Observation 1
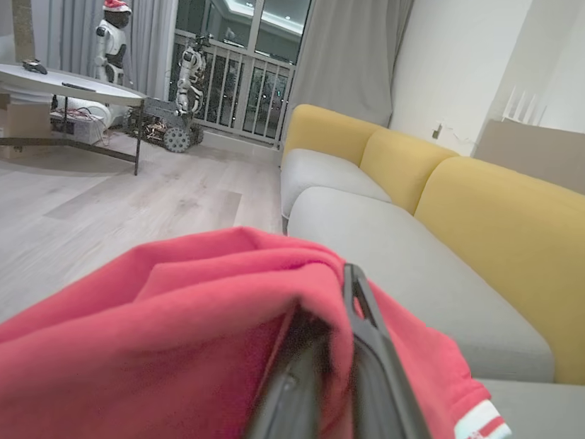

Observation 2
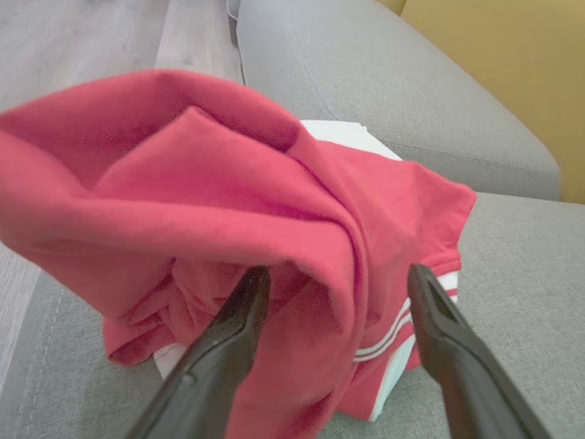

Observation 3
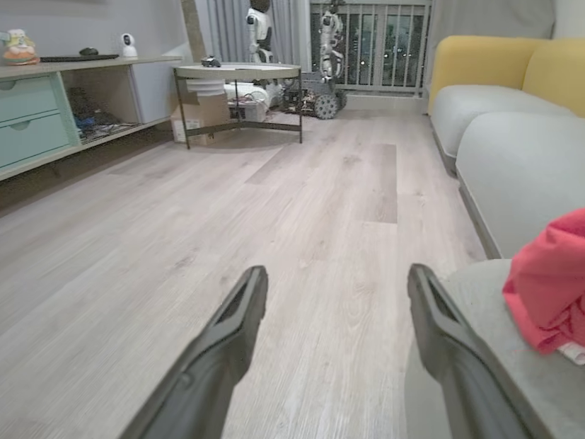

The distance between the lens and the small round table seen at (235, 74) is 2.22 m.
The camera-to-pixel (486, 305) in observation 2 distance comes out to 0.28 m.
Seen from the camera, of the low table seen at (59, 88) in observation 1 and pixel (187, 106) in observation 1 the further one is pixel (187, 106) in observation 1.
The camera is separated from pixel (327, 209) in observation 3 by 1.46 m.
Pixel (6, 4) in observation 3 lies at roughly 1.77 m from the camera.
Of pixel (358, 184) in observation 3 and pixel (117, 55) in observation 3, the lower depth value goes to pixel (358, 184) in observation 3.
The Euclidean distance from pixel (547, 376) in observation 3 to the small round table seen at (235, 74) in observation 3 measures 2.26 m.
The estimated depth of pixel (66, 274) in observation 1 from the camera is 1.24 m.
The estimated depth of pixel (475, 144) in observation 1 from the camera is 1.95 m.
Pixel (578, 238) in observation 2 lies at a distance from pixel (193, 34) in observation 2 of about 1.62 m.
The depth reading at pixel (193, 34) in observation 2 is 1.56 m.
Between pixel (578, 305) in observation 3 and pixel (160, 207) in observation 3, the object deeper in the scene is pixel (160, 207) in observation 3.
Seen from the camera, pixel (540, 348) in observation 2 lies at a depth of 0.26 m.
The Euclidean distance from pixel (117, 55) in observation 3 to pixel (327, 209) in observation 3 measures 1.81 m.
